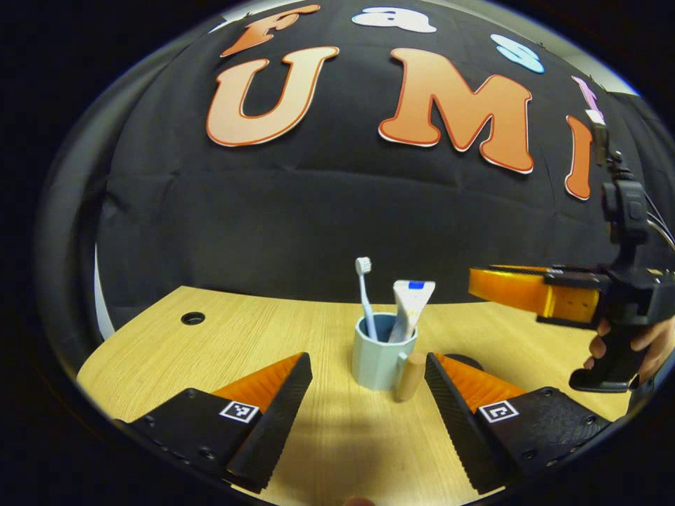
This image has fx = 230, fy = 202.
> What depth would a depth sensor at the camera report for the surface at [427, 259]? [cm]
roughly 48.5 centimeters
> Please report the distance between the lens and the surface at [455, 105]. [cm]
roughly 33.0 centimeters
> How far away from the viewer does the surface at [481, 181] sit? [cm]
roughly 39.9 centimeters
> Estimate the true distance between the surface at [256, 176] and the surface at [356, 249]. [cm]
roughly 28.4 centimeters
> What's the camera depth reading for the surface at [489, 114]? [cm]
roughly 32.4 centimeters
> Give me the depth of the surface at [389, 157]. [cm]
roughly 40.0 centimeters
> Less than 100 centimeters from the camera: is that where the surface at [256, 176] is?
yes
> Distance from the surface at [481, 181] to the surface at [489, 114]? [cm]
roughly 19.4 centimeters
